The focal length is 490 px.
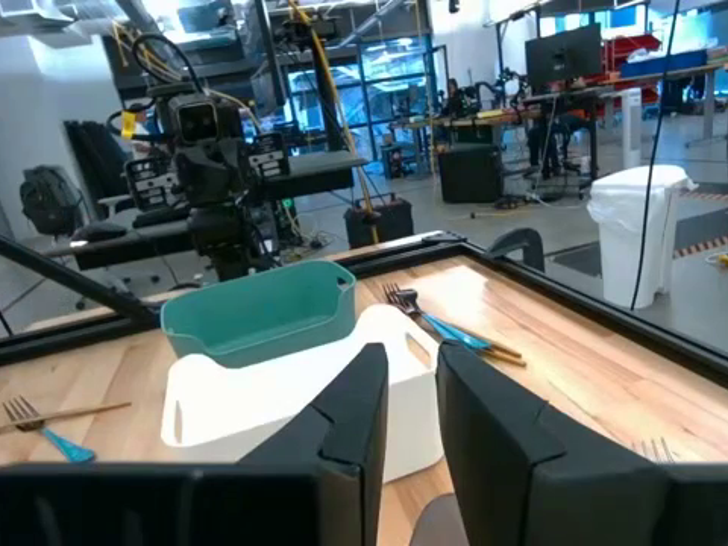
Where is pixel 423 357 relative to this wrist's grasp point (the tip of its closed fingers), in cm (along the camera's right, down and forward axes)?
(3.6, 4.8, 28.5)

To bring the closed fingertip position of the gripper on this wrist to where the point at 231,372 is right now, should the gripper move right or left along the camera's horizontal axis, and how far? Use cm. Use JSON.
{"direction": "left", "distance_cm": 12.3}

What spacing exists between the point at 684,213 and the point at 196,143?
13.036 feet

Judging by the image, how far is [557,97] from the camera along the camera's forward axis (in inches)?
163.80

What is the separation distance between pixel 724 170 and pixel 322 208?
3631 millimetres

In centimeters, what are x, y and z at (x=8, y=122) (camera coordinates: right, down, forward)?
(-332.2, -141.0, 460.6)

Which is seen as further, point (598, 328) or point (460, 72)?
point (460, 72)

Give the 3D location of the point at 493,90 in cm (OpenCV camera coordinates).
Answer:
(124.1, -174.5, 467.3)

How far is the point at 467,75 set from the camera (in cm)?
508.0

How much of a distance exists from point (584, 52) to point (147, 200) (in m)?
4.310

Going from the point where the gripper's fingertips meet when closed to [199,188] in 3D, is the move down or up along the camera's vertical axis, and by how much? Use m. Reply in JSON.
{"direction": "up", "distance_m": 0.113}

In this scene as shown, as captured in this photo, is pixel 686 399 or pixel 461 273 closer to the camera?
pixel 686 399

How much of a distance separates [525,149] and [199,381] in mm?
4954

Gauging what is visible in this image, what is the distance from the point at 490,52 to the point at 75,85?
4139mm

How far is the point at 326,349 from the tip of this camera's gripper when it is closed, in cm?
33.4

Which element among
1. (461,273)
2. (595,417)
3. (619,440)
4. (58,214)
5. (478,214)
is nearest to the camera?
(619,440)

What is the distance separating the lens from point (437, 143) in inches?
201.68

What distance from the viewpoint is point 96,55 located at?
191.07 inches

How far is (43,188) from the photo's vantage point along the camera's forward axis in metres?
3.447

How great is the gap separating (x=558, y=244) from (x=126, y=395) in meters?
3.241

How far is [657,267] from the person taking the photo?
2223mm

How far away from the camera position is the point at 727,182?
3.982 m

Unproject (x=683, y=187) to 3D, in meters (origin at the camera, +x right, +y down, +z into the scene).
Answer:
(1.401, -0.376, 2.119)

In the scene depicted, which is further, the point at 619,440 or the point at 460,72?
the point at 460,72

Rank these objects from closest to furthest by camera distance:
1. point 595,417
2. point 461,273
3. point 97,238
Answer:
1. point 595,417
2. point 461,273
3. point 97,238

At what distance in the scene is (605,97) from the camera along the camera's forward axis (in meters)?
4.385

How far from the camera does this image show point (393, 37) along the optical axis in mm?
5042
